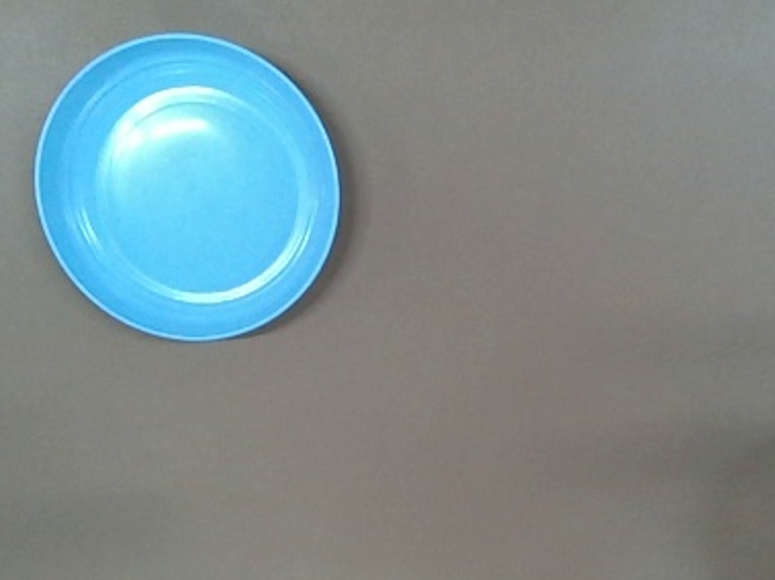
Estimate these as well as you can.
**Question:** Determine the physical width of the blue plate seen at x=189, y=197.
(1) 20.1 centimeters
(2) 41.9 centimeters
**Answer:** 1

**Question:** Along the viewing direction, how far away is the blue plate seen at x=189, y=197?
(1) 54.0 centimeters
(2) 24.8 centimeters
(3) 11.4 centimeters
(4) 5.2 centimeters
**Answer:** 1

